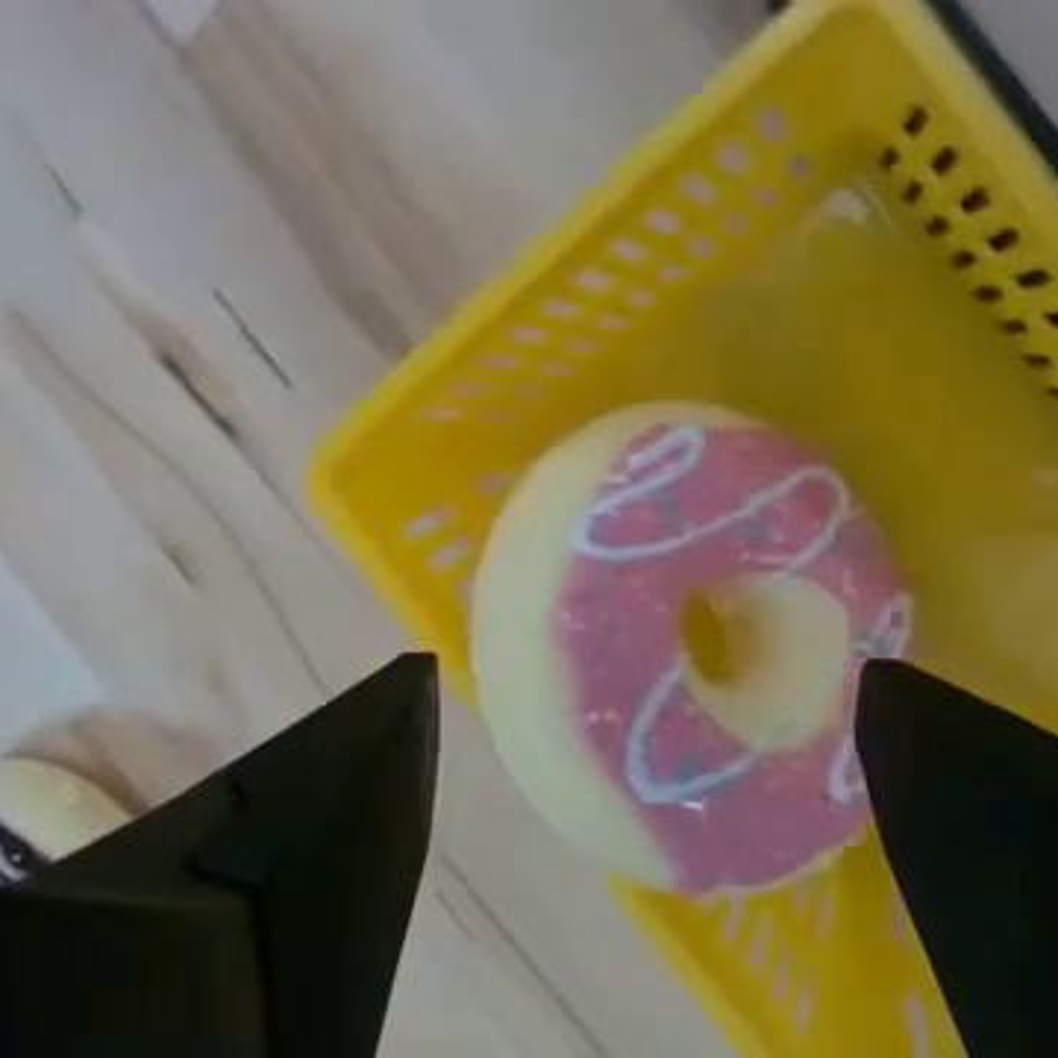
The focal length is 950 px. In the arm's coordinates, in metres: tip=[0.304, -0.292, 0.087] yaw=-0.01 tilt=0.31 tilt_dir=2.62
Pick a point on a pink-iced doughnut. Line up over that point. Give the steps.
Pink-iced doughnut: at (689, 603)
Going straight down, the gripper lands at: (698, 610)
Offset right in the image ~ -0.002 m
Offset up in the image ~ 0.001 m
Image right, in the arm's axes = (cos(yaw), sin(yaw)) = (cos(-0.01), sin(-0.01)) = (1.000, -0.010)
Image up, in the arm's axes = (-sin(yaw), cos(yaw)) = (0.010, 1.000)
Move = offset right * image right + offset up * image up = -0.002 * (1.000, -0.010) + 0.001 * (0.010, 1.000) = (-0.002, 0.001) m
Target = tip + move = (0.304, -0.292) + (-0.002, 0.001) = (0.302, -0.291) m
Length of the move = sqrt((-0.002)**2 + 0.001**2) = 0.002 m
Lined up before the move (within 0.02 m)? 0.002 < 0.02, so yes
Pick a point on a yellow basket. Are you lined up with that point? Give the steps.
Yellow basket: at (833, 265)
Going straight down, the gripper lands at: (698, 610)
Offset right in the image ~ 0.016 m
Offset up in the image ~ 0.053 m
Image right, in the arm's axes = (cos(yaw), sin(yaw)) = (cos(-0.01), sin(-0.01)) = (1.000, -0.010)
Image up, in the arm's axes = (-sin(yaw), cos(yaw)) = (0.010, 1.000)
Move = offset right * image right + offset up * image up = 0.016 * (1.000, -0.010) + 0.053 * (0.010, 1.000) = (0.017, 0.053) m
Target = tip + move = (0.304, -0.292) + (0.017, 0.053) = (0.321, -0.239) m
Length of the move = sqrt(0.017**2 + 0.053**2) = 0.056 m
Lined up (within 0.02 m)? 0.056 >= 0.02, so no
